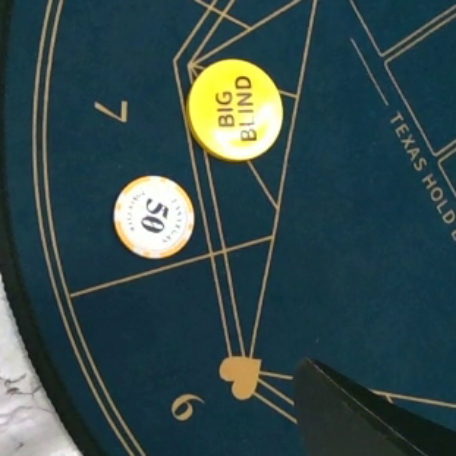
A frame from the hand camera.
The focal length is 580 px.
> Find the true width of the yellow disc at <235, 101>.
4.9 centimetres.
